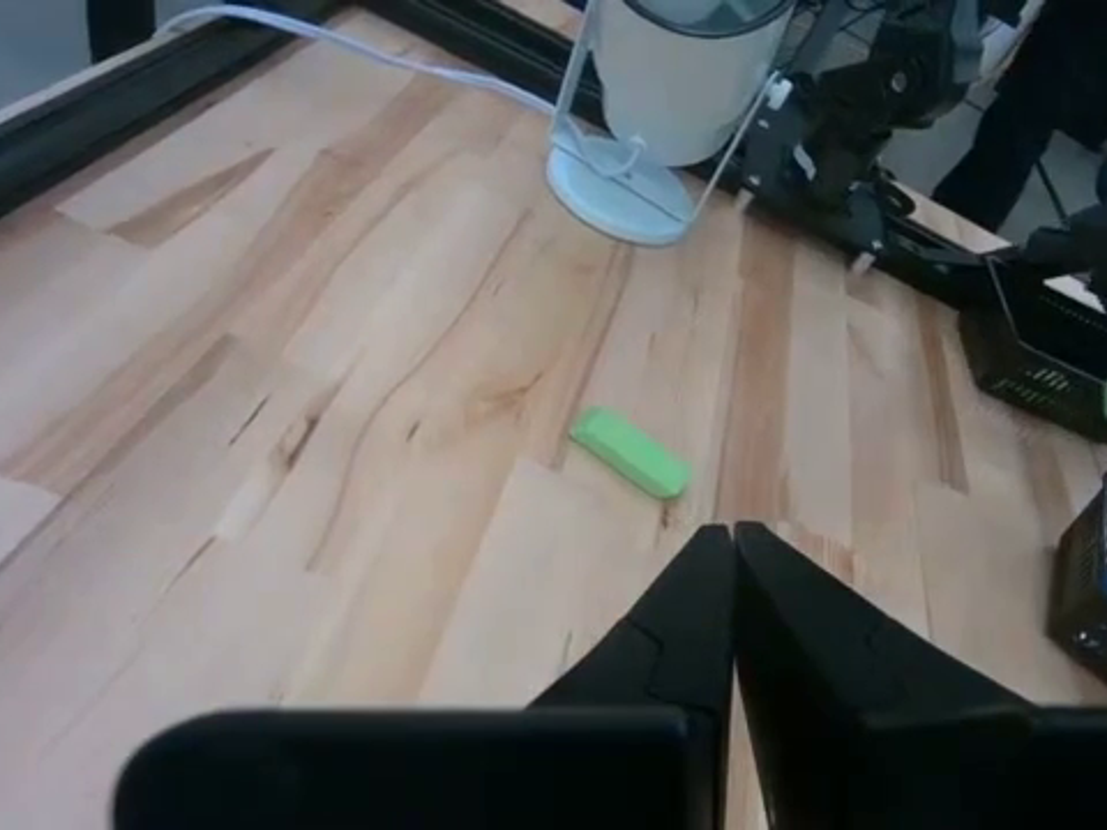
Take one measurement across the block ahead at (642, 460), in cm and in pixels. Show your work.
Physical span ≈ 6.1 cm
Endpoints: (580, 416), (683, 489)
Span in pixels = √((683 − 580)² + (489 − 416)²) = 126 px
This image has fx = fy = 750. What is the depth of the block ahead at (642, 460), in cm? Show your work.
Distance = focal length × physical span ÷ span in pixels = 750 × 6.1 ÷ 126 = 36.3 cm
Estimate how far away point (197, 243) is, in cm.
33.2
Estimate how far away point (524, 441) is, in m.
0.341
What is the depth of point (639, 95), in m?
0.433
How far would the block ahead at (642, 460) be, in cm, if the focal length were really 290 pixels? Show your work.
Distance = focal length × physical span ÷ span in pixels = 290 × 6.1 ÷ 126 = 14.0 cm
